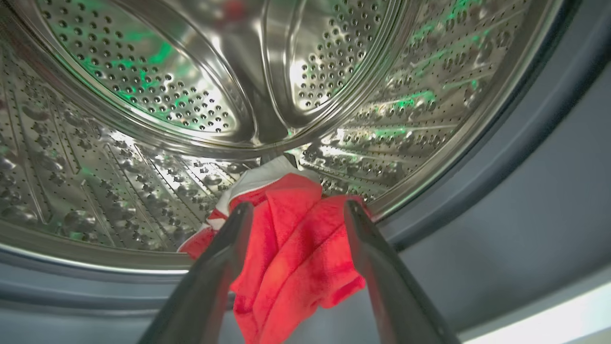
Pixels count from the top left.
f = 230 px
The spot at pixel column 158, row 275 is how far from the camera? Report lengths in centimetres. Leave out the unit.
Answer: 16.9
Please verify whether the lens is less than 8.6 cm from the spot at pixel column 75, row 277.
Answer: Nope
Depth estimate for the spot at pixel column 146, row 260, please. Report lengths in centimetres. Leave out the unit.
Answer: 17.7
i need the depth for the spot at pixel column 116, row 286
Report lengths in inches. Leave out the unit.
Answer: 6.2
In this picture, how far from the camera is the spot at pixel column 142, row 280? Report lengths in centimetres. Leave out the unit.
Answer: 16.6
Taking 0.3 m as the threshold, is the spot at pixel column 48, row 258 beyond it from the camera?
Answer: Nope
